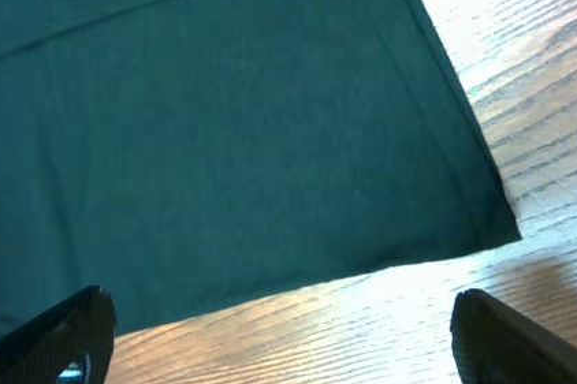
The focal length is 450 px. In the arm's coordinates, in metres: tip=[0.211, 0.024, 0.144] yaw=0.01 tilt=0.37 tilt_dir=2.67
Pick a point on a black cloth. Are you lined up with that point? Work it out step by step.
Black cloth: at (163, 123)
Where the gripper would land: (377, 145)
Error right in the image ~ -0.134 m
Error up in the image ~ 0.002 m
Image right, in the arm's axes = (cos(yaw), sin(yaw)) = (cos(0.01), sin(0.01)) = (1.000, 0.010)
Image up, in the arm's axes = (-sin(yaw), cos(yaw)) = (-0.010, 1.000)
Move = error right * image right + error up * image up = -0.134 * (1.000, 0.010) + 0.002 * (-0.010, 1.000) = (-0.134, 0.001) m
Target = tip + move = (0.211, 0.024) + (-0.134, 0.001) = (0.077, 0.025) m
Distance to move = sqrt((-0.134)**2 + 0.001**2) = 0.134 m
Lined up (within 0.02 m)? 0.134 >= 0.02, so no
